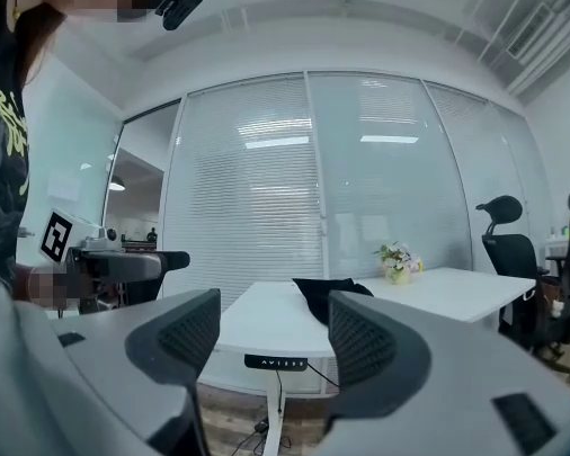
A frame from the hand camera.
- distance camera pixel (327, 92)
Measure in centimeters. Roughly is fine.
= 106
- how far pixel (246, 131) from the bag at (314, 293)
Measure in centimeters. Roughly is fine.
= 113
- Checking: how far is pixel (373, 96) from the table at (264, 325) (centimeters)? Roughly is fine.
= 162
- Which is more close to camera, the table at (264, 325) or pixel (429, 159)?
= table at (264, 325)
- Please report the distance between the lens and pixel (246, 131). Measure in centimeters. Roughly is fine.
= 109
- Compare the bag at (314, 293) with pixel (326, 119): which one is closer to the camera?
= bag at (314, 293)
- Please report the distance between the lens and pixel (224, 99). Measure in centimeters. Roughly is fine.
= 115
